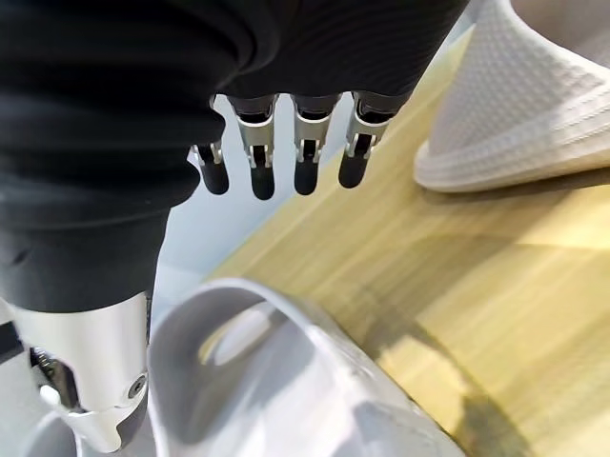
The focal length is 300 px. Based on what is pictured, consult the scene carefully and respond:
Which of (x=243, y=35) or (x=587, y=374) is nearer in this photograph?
(x=243, y=35)

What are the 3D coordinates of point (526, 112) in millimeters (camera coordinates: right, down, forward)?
(119, -66, 151)

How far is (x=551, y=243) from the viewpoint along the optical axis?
14.7 cm

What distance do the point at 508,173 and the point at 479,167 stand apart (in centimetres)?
1.7

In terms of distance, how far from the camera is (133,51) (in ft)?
0.14

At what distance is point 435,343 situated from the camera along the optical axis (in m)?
0.16

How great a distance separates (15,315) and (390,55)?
0.329 ft

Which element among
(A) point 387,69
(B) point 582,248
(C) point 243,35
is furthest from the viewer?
(B) point 582,248

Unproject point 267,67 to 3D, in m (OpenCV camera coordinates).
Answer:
(-0.005, -0.040, 0.068)

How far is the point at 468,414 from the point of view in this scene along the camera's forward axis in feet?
0.43

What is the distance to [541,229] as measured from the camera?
0.15 m

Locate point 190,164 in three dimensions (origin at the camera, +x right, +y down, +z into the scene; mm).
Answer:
(-21, -17, 64)

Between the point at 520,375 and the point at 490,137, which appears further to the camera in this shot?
the point at 490,137

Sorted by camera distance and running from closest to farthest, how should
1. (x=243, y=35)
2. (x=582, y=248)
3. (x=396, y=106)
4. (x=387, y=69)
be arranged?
(x=243, y=35), (x=387, y=69), (x=396, y=106), (x=582, y=248)

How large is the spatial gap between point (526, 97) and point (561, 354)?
0.12 m

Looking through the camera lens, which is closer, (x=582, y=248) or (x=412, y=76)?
(x=412, y=76)

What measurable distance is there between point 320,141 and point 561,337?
0.438 ft

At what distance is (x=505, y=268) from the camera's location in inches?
6.18

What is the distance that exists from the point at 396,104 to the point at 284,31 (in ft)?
0.17

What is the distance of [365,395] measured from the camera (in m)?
0.11

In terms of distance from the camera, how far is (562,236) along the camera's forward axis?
0.15m

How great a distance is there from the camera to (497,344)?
13.9 cm
